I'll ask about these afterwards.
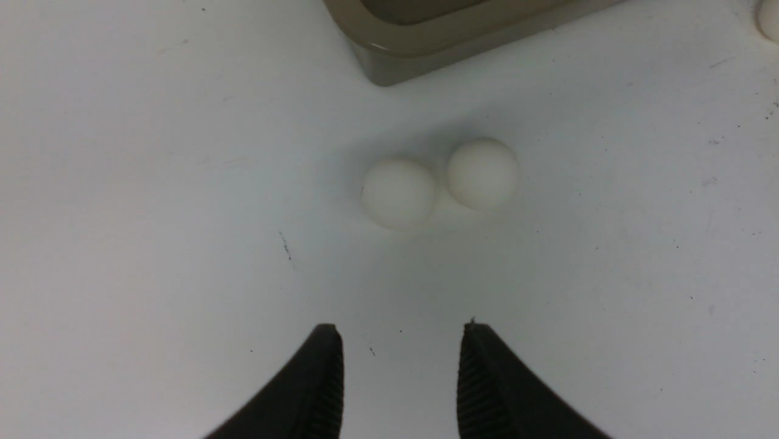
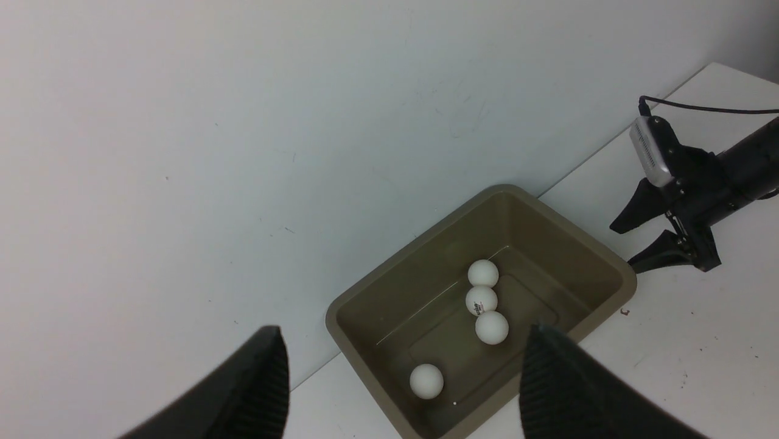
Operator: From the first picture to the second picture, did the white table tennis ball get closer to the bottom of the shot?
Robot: yes
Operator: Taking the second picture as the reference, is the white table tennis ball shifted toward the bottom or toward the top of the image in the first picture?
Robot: toward the top
